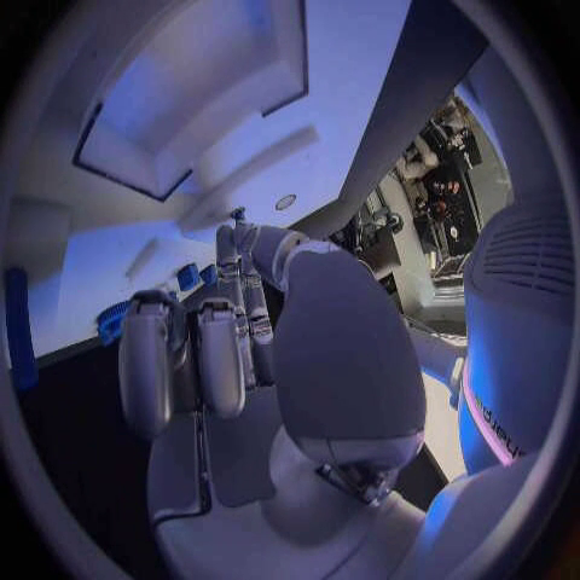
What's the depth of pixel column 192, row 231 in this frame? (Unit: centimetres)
~11 cm
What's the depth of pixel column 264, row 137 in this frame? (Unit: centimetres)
~7 cm
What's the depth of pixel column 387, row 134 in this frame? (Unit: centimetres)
~12 cm
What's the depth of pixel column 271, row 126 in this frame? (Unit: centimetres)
~7 cm
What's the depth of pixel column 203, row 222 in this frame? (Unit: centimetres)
~11 cm
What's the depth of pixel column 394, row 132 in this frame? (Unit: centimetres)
~12 cm
